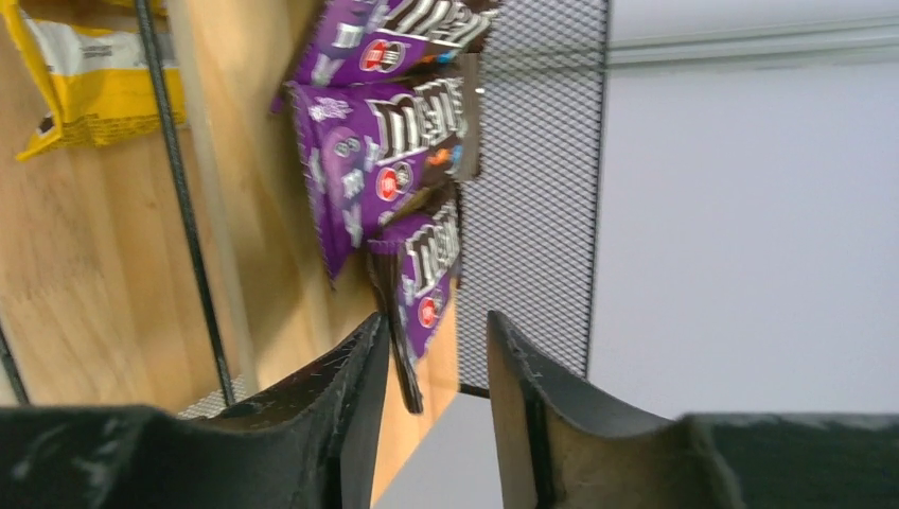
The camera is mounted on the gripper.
* **L/R offset from the gripper to the purple candy bag at <417, 249>:** 8 millimeters to the left
* **the yellow bag at <85, 63> lateral displacement relative to the gripper:** 151 millimeters to the left
* **the yellow bag at <85, 63> approach-axis distance ahead of gripper:** 108 millimeters
